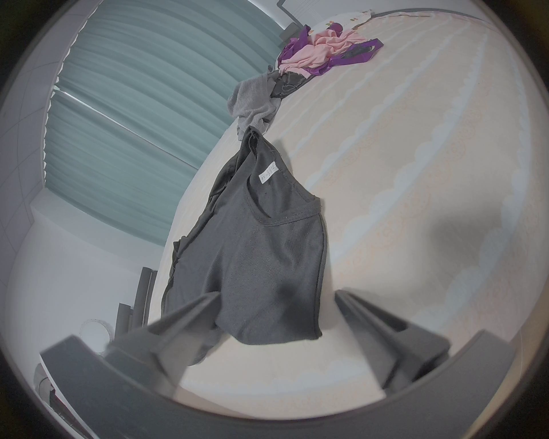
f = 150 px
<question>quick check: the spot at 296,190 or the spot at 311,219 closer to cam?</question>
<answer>It's the spot at 311,219.</answer>
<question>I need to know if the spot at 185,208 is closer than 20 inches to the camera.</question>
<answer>No</answer>
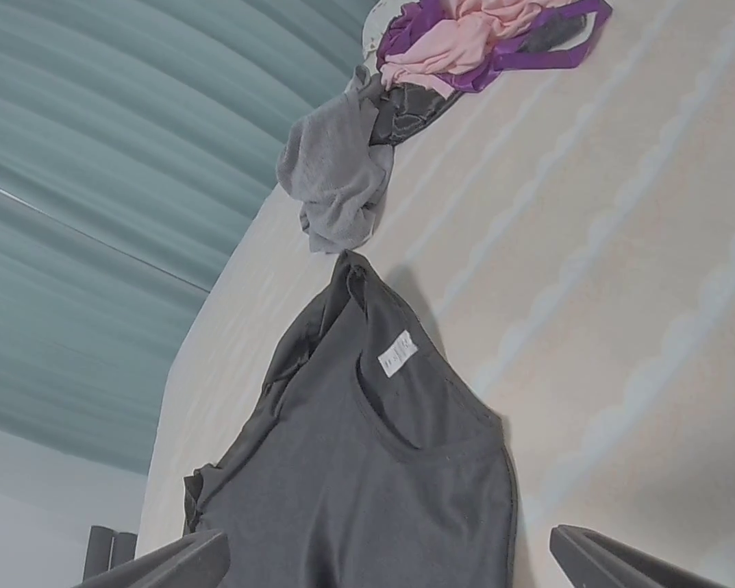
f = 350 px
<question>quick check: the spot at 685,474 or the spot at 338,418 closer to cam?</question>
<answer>It's the spot at 685,474.</answer>
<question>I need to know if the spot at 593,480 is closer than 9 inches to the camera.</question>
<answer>Yes</answer>
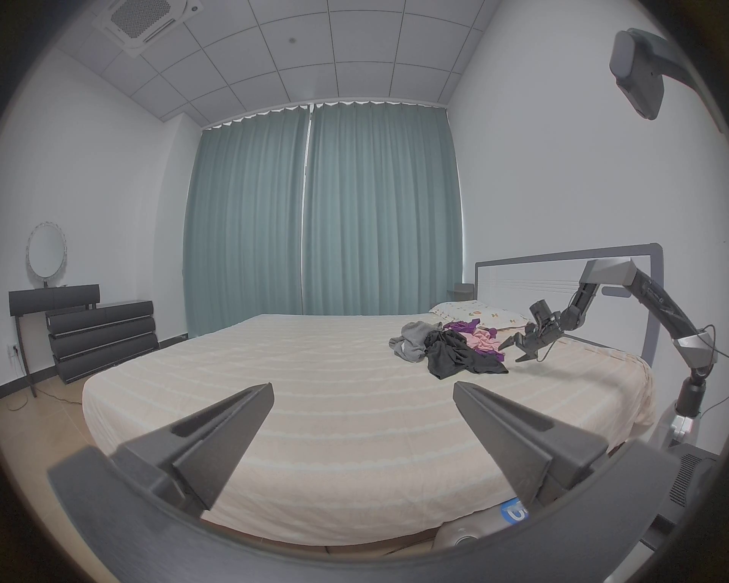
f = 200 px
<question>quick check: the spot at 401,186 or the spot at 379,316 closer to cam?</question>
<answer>It's the spot at 379,316.</answer>
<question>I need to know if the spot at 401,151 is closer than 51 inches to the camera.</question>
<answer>No</answer>
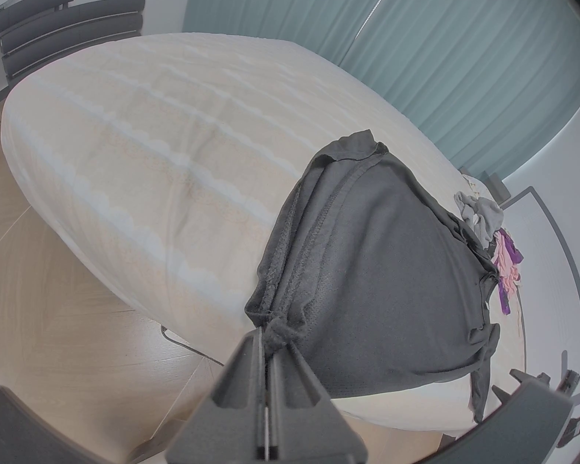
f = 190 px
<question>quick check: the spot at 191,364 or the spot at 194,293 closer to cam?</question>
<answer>It's the spot at 194,293.</answer>
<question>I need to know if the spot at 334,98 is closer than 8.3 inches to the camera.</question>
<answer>No</answer>
